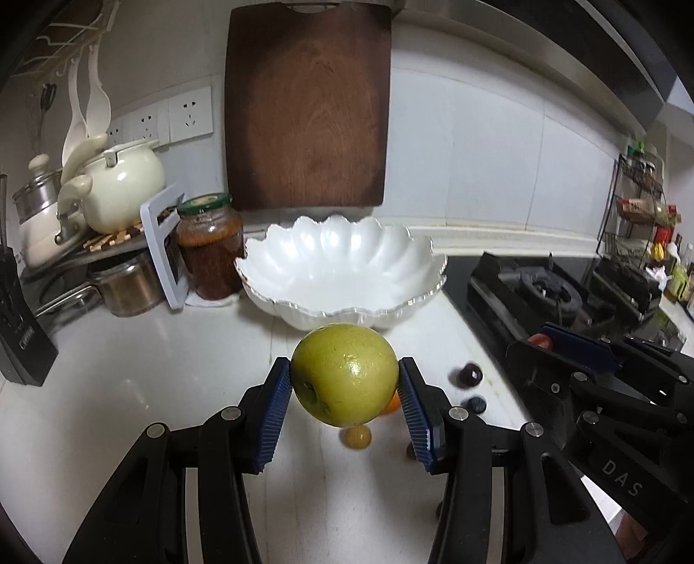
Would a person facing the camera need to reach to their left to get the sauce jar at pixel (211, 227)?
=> no
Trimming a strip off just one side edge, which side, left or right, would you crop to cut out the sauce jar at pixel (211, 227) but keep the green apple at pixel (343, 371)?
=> left
